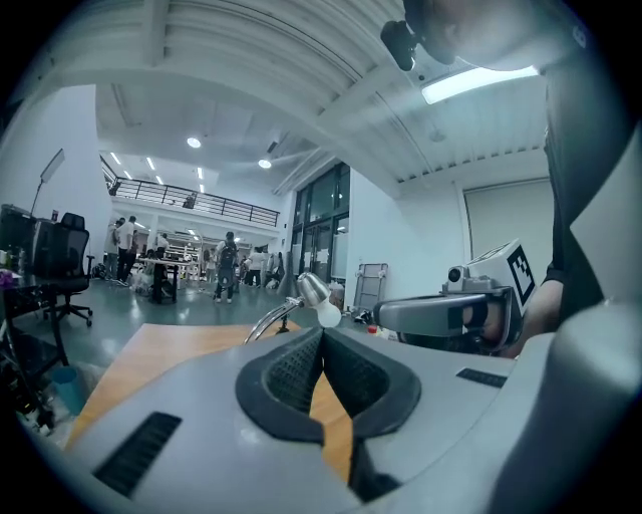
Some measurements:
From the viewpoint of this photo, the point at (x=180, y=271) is 380 centimetres away.
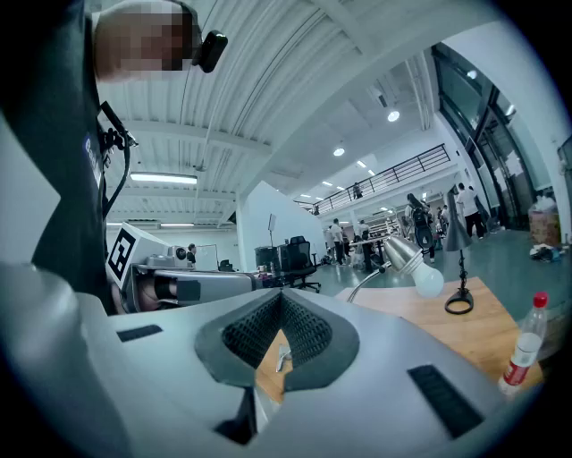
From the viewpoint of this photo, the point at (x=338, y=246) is 423 centimetres away.
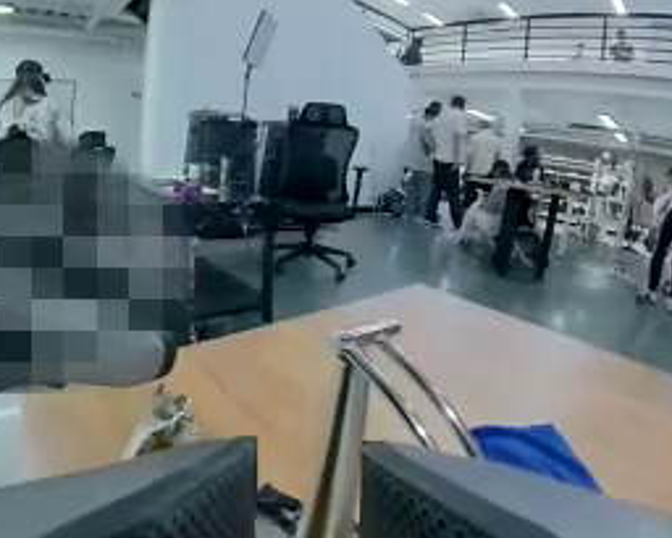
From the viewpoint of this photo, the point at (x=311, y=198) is 283 centimetres away.
